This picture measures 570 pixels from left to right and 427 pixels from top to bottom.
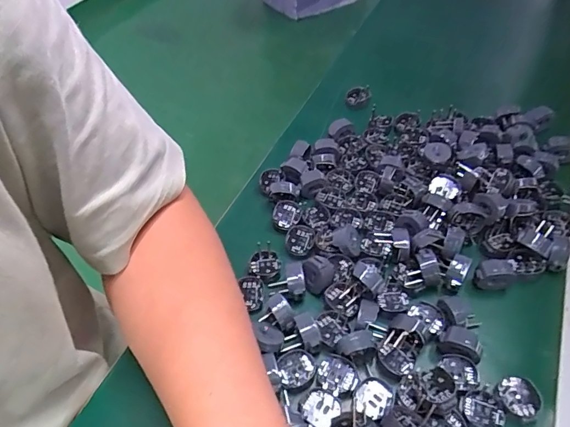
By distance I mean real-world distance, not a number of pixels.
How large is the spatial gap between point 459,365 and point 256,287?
0.529 ft

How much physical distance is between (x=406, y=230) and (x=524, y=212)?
100 mm

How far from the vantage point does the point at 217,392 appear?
0.239m

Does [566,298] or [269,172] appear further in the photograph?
[269,172]

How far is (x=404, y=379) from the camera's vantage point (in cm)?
30.1

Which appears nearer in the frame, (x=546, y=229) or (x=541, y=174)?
(x=546, y=229)

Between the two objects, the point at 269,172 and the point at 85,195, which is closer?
the point at 85,195

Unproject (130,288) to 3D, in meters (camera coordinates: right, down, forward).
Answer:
(-0.106, 0.052, 0.300)

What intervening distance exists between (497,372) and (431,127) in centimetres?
25.8

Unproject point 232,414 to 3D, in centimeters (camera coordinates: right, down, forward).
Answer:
(-2.8, 10.7, 23.1)

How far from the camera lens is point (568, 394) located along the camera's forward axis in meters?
0.298

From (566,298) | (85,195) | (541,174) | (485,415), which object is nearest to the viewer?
(85,195)

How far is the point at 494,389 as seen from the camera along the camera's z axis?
0.293 metres

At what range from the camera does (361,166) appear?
438mm

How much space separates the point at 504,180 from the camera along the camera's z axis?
0.391m

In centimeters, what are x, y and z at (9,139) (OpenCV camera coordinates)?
(-13.5, -3.6, 21.2)

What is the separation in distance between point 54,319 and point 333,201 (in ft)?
0.821

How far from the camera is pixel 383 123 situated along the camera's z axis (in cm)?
47.7

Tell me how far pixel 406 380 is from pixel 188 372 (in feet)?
0.491

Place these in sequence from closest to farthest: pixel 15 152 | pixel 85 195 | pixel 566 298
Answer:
pixel 15 152 → pixel 85 195 → pixel 566 298

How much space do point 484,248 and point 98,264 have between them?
30.9 centimetres

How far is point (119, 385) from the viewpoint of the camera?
296 millimetres

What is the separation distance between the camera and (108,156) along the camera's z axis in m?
0.262
